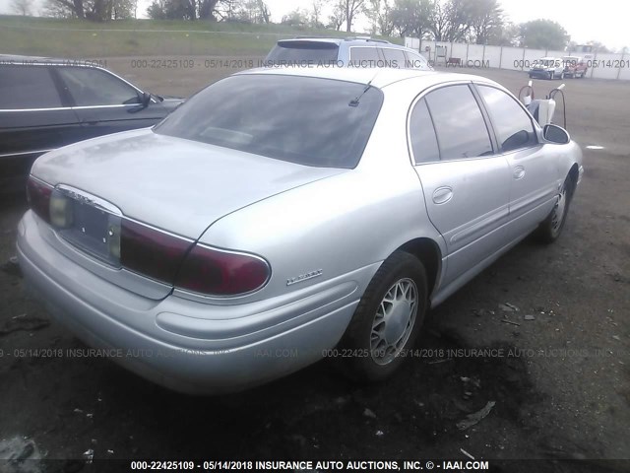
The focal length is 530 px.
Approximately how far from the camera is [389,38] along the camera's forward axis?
4919 centimetres

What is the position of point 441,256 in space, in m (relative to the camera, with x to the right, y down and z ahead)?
(0.71, 0.11, 2.96)

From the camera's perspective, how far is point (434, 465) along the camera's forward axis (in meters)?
2.32

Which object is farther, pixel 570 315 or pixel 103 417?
pixel 570 315

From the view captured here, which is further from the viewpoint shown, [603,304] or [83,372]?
[603,304]

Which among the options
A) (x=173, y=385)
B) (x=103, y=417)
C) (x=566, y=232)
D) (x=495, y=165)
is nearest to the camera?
(x=173, y=385)

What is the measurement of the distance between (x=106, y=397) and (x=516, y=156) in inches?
118

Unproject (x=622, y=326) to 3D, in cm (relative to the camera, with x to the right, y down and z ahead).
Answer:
(206, 60, 354)

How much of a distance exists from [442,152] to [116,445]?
2.26 metres

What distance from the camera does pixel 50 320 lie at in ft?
10.7

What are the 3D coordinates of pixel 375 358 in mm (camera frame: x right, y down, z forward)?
(313, 628, 2723)

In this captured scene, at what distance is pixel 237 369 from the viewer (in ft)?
6.61

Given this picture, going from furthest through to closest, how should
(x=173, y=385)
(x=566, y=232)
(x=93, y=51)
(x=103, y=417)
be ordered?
(x=93, y=51) → (x=566, y=232) → (x=103, y=417) → (x=173, y=385)

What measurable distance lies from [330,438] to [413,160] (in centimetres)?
145

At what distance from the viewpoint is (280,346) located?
2.08m

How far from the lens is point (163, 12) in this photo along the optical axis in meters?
58.0

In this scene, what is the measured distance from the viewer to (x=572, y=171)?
4.83 meters

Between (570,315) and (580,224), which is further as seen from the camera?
(580,224)

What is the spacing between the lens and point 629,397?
282 centimetres

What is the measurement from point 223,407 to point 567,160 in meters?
3.58

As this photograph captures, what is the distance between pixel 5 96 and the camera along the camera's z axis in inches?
196

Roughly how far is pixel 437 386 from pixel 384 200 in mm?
1100

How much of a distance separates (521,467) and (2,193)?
5001 millimetres
